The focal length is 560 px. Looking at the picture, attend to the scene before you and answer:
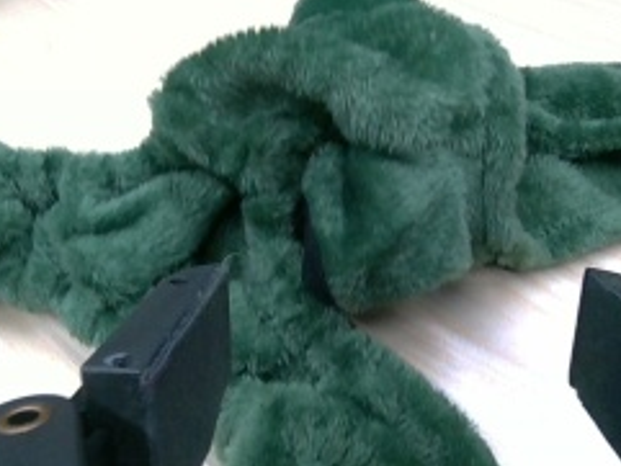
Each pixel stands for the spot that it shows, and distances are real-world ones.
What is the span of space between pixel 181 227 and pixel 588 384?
136 mm

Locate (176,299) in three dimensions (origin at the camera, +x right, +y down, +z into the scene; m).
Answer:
(-0.020, 0.010, 0.087)

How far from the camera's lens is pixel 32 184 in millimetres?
203

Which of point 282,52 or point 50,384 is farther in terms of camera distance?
point 50,384

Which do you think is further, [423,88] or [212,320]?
[423,88]

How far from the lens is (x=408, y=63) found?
16.7 centimetres

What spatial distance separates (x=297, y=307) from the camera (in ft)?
0.578

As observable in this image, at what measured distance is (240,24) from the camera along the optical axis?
0.314m

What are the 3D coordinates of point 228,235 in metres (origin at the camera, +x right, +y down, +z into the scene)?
(-0.028, 0.001, 0.195)

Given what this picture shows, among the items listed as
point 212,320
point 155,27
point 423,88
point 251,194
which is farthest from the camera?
point 155,27

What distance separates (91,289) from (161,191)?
0.040 metres

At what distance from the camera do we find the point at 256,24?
31.2cm

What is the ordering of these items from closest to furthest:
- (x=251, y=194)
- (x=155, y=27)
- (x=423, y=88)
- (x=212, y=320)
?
(x=212, y=320) → (x=423, y=88) → (x=251, y=194) → (x=155, y=27)

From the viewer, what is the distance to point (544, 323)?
0.187 meters

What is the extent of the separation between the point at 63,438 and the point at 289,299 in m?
0.118

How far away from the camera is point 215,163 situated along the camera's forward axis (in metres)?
0.185

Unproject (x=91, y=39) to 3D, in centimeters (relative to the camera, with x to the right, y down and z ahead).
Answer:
(-11.7, -10.4, 31.4)

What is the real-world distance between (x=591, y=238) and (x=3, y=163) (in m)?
0.213

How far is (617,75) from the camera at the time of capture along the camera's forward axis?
20.8 cm

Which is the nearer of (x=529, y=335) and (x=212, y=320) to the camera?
(x=212, y=320)

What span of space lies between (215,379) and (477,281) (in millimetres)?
133

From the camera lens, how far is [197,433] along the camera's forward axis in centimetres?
8.2

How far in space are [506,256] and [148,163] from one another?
0.129 m
